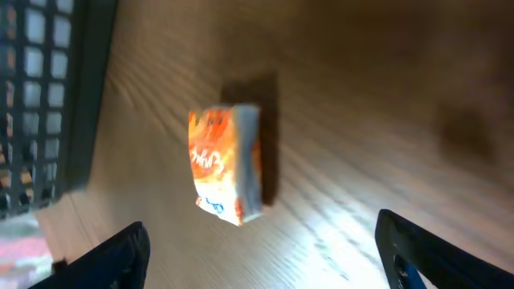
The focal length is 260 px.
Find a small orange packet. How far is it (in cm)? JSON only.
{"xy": [223, 127], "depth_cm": 15.1}
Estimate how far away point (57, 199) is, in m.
0.371
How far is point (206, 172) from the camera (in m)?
0.162
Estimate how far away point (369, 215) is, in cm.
13.7
